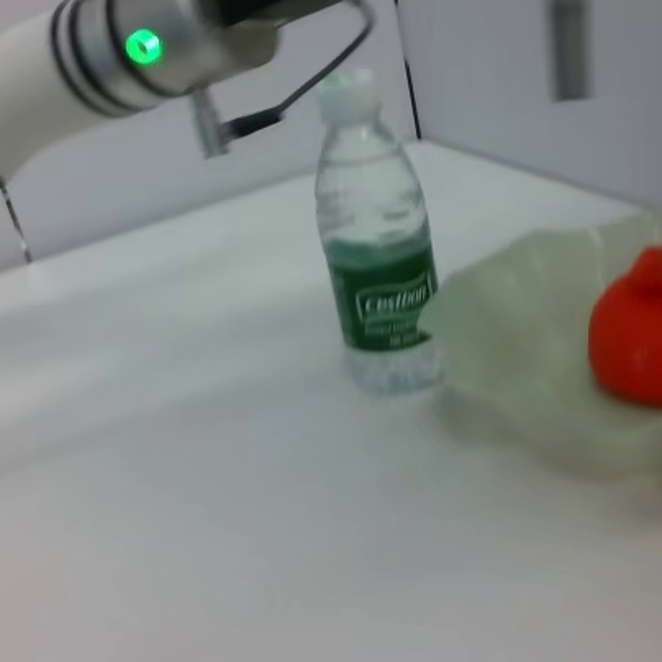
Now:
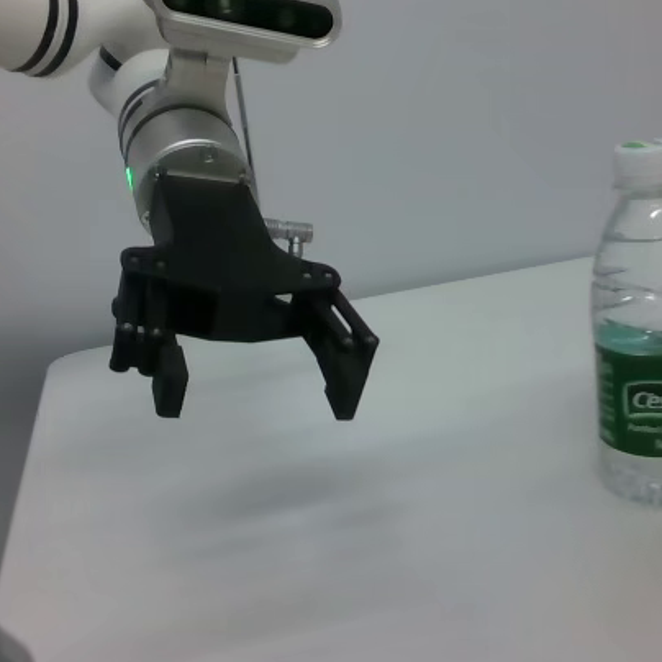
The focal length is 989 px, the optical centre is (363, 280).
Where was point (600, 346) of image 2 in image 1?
[331, 263]
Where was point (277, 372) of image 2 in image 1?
[36, 322]
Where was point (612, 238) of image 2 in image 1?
[327, 163]
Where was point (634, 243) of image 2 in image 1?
[347, 167]
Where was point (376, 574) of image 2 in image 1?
[154, 502]
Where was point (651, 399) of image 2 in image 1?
[380, 302]
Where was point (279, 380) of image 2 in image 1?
[39, 330]
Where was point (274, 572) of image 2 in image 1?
[56, 519]
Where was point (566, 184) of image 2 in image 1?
[299, 96]
